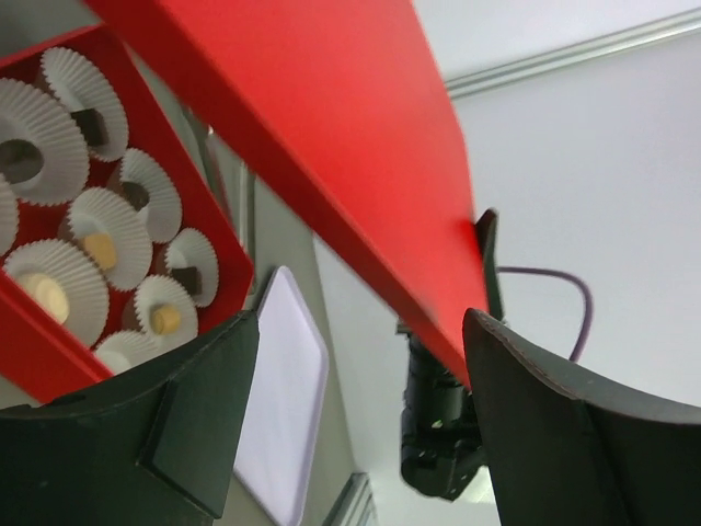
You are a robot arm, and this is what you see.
If the paper cup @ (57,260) were knocked straight sideways toward the closer of the photo's left and right edges, which edge would it head for, left or right?
Left

Packing a shelf left to right in the order shown in the photo, does the paper cup go in before or after the red lid?
Before

Is the sign of range_to(the paper cup) minus range_to(the red lid) positive or negative?
Positive

If pixel size alone were used to judge real size, would that method overestimate or underestimate the red lid relative to the paper cup?
Overestimate

